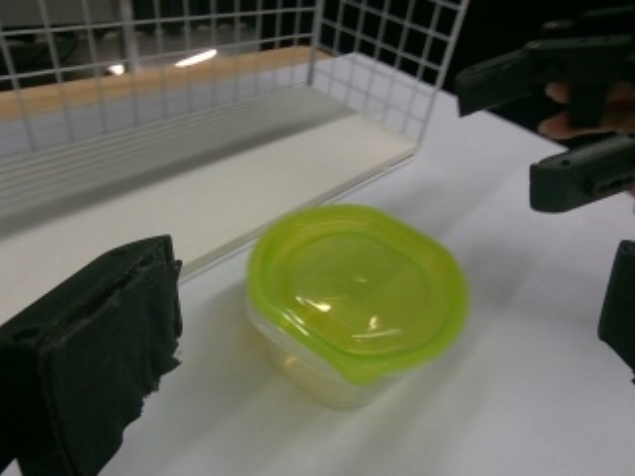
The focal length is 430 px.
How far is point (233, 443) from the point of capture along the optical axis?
0.651ft

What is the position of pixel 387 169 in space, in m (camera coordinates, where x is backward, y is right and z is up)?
(-0.397, 0.066, 0.064)

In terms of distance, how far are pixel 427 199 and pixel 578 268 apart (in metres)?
0.136

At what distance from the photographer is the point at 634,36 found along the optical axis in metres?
0.190

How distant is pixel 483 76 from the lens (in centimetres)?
21.1

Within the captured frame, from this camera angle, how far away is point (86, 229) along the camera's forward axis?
0.871 feet

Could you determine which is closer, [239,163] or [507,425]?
[507,425]

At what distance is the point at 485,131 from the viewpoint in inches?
19.99

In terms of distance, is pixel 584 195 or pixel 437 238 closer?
pixel 584 195

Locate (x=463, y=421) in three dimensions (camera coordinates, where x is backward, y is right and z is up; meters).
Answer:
(-0.221, 0.077, -0.097)

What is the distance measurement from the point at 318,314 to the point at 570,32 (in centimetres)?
19.3

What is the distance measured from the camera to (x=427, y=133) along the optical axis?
476mm

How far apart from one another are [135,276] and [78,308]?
0.014 m

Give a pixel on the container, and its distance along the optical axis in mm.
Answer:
(360, 298), 203 mm

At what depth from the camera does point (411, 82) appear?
0.581 meters

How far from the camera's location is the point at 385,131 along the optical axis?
43.1 cm

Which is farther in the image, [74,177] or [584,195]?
[74,177]

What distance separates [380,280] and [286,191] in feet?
0.455
